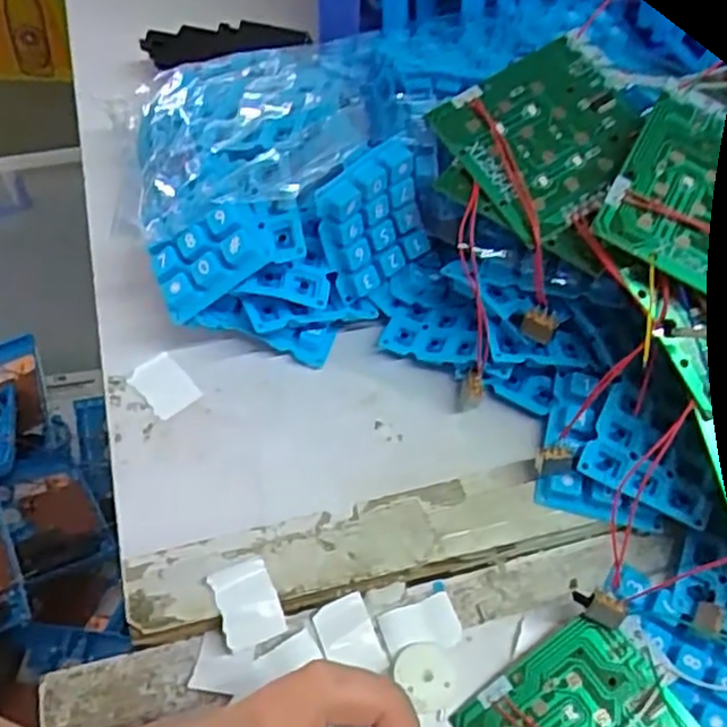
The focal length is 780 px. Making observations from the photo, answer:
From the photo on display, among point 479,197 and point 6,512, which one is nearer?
point 479,197

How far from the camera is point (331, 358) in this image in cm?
34.4

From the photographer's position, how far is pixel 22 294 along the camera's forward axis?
106.7 cm

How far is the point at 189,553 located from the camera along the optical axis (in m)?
0.291

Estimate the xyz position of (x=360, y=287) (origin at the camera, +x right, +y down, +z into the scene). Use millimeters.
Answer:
(-1, -32, 326)

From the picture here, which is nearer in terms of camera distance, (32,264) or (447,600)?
(447,600)

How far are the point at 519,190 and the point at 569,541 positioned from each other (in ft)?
0.460

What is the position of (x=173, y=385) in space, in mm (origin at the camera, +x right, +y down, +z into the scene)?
(-81, 9, 333)

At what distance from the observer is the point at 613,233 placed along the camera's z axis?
0.267 meters

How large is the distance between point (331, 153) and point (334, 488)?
0.132m

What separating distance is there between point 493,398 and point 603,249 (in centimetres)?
8.5

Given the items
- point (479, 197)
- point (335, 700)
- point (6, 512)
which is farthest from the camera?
point (6, 512)

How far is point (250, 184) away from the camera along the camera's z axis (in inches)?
12.22

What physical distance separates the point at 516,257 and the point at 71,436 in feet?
2.775

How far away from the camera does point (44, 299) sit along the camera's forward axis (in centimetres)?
107.4

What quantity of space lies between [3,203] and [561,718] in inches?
31.91

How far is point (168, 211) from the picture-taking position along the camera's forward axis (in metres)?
0.316

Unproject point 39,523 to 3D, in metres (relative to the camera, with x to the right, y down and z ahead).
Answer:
(-0.385, 0.190, 0.920)

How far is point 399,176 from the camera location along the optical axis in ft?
1.034

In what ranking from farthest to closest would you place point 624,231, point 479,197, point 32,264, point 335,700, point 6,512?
point 32,264 → point 6,512 → point 479,197 → point 624,231 → point 335,700

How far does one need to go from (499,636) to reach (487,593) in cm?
1.7

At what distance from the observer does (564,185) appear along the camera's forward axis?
29.5 cm

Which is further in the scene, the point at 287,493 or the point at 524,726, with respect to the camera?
the point at 287,493
